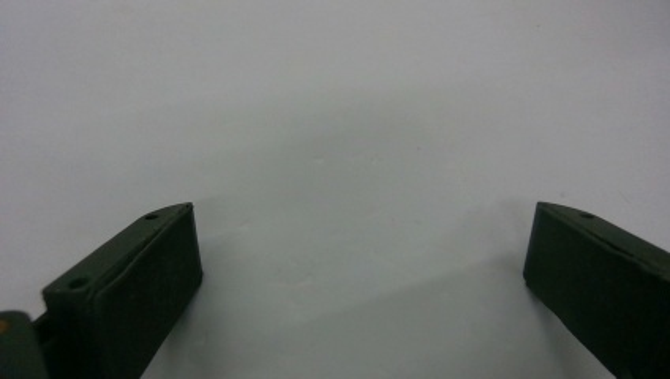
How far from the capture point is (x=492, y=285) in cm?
10.0

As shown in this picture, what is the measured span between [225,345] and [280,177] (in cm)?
5.2

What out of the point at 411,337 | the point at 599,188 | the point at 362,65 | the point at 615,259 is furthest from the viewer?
the point at 362,65

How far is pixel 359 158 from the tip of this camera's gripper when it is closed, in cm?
1.9

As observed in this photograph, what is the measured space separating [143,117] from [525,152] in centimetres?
13.8

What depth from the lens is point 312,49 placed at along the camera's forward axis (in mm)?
142

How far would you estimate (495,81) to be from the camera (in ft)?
0.447

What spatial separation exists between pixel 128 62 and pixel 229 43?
0.133 ft

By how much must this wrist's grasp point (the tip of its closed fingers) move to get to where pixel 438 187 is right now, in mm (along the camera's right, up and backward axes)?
(25, 8, 0)

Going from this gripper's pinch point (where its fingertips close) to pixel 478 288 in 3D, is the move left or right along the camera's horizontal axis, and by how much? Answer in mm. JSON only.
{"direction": "right", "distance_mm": 32}

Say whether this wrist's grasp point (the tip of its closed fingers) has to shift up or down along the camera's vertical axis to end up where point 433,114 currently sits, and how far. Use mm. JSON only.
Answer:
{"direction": "up", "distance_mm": 36}

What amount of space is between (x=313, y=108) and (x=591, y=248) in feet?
0.309

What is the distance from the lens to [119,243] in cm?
6.6

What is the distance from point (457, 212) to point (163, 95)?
11.4 cm

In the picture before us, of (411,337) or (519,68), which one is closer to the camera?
(411,337)

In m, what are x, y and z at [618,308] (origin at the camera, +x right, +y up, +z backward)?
(0.052, -0.022, -0.062)

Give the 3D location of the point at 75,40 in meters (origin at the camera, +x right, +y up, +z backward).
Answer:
(-0.108, 0.062, -0.141)

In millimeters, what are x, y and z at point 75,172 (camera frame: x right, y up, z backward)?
(-87, 6, -113)

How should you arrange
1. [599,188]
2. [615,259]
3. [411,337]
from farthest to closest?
[599,188], [411,337], [615,259]

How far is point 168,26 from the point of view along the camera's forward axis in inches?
5.77

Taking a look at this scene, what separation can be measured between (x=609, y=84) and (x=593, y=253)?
4.23 inches

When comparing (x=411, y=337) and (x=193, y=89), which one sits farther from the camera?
(x=193, y=89)

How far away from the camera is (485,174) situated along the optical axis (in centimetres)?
11.6

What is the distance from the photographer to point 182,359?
9.0cm

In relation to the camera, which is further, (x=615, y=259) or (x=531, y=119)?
(x=531, y=119)

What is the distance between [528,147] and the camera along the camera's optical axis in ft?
0.400

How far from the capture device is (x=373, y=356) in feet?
0.299
